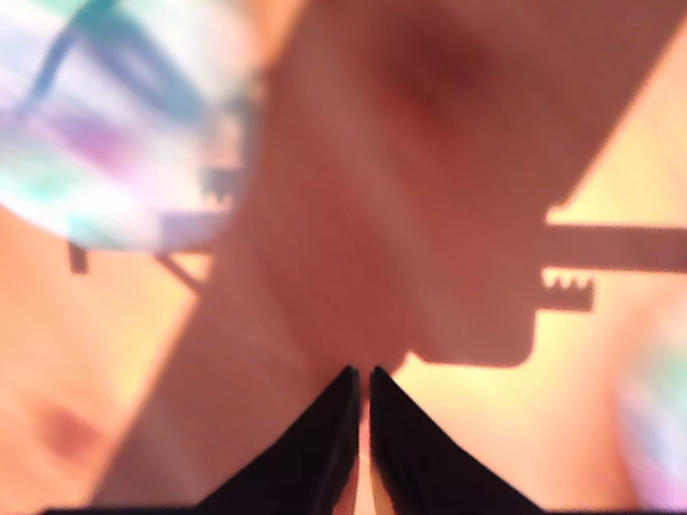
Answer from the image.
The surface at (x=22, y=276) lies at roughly 0.18 m from the camera.
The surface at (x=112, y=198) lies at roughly 0.17 m from the camera.
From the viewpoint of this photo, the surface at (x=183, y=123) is 0.17 m away.
